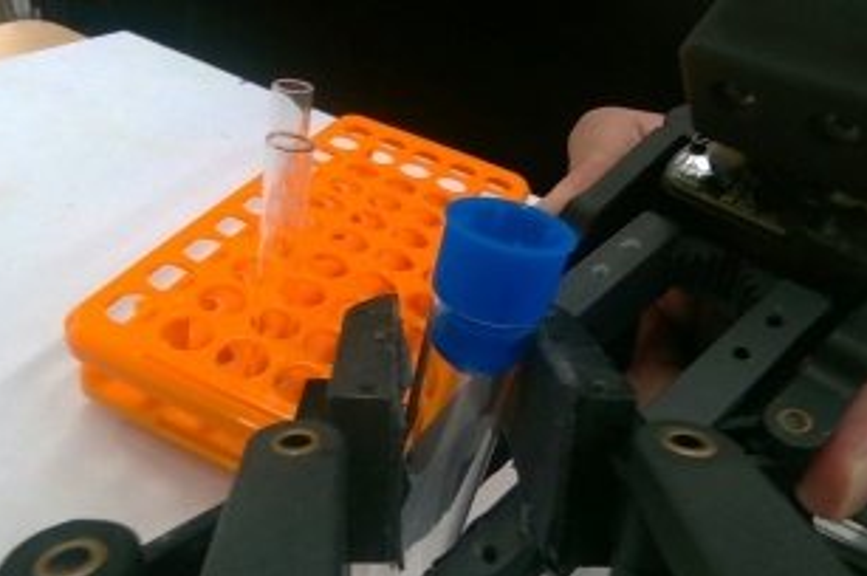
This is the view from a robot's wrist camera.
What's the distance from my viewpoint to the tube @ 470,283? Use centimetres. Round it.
The depth is 8 centimetres.
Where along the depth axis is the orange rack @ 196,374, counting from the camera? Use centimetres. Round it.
Somewhere near 20 centimetres.
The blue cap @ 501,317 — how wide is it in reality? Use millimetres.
16 millimetres or so.
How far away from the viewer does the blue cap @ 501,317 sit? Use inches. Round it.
Close to 3 inches.
